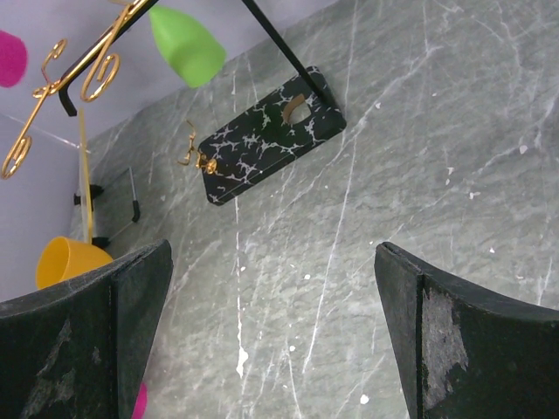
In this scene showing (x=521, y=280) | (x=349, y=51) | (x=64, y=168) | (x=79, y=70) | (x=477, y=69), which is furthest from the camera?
(x=64, y=168)

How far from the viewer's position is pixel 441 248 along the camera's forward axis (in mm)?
395

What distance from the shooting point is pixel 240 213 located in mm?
565

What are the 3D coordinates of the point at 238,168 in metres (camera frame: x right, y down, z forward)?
(-0.080, -0.064, 0.575)

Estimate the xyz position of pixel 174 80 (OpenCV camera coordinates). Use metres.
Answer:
(-0.250, -0.283, 0.765)

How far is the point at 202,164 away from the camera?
0.618 metres

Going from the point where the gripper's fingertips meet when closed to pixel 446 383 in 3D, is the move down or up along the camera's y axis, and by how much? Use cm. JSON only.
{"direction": "down", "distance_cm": 2.9}

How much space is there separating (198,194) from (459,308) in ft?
1.930

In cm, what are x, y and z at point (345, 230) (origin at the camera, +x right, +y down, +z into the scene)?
(8.0, 3.2, 46.3)

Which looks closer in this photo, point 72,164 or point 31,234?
point 31,234

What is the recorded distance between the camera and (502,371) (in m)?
0.066

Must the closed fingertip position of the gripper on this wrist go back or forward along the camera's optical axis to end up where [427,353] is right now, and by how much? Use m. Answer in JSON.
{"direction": "back", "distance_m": 0.051}

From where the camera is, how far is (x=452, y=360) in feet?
0.279

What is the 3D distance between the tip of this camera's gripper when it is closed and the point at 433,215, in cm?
31.9

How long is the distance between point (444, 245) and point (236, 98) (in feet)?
1.532

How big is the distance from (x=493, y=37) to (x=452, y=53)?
0.049 metres

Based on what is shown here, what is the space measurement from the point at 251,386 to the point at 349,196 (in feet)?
0.947

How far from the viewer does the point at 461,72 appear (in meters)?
0.452

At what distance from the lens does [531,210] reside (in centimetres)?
36.3

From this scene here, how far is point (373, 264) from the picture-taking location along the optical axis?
1.409ft

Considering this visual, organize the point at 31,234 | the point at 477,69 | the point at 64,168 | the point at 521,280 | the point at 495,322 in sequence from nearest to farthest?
1. the point at 495,322
2. the point at 521,280
3. the point at 477,69
4. the point at 31,234
5. the point at 64,168

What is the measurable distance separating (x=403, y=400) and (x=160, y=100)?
762mm

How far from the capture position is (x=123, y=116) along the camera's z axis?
2.813 feet

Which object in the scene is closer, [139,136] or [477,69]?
[477,69]

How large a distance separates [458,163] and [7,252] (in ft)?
2.909

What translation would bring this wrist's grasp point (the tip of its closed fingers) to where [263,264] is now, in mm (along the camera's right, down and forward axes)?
(-31, 68, 362)

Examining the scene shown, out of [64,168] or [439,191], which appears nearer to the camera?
[439,191]
